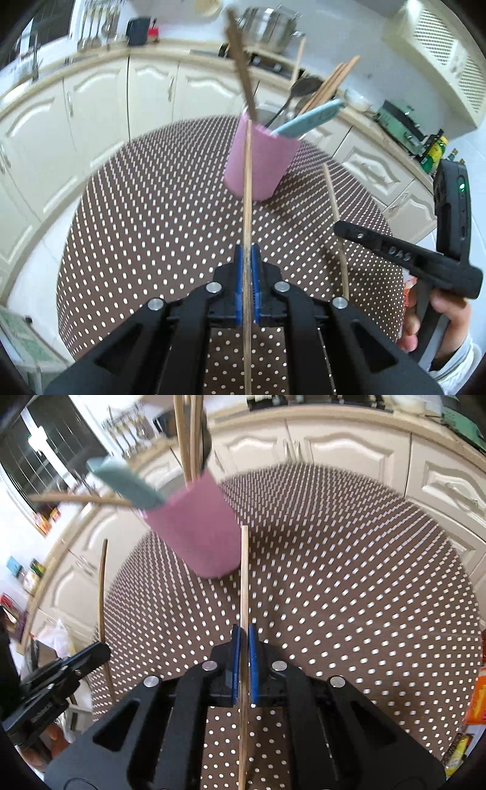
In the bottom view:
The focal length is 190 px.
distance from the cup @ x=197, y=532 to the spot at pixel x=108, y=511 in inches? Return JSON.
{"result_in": 39.8}
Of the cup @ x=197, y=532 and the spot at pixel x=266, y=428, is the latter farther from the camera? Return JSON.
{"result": true}
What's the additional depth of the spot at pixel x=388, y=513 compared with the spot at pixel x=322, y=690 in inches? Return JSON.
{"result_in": 4.3}
